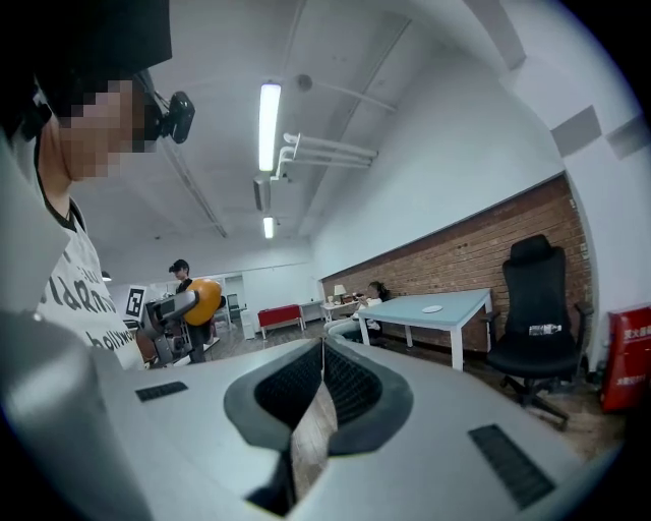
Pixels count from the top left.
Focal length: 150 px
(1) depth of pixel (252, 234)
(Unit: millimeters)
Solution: 4940 mm
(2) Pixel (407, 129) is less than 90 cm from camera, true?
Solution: Nope
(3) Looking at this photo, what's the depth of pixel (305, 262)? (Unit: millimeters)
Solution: 5312 mm
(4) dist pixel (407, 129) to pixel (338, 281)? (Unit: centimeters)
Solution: 348.0 cm
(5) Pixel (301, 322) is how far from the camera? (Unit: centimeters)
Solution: 422.5 cm
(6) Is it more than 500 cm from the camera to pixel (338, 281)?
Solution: Nope
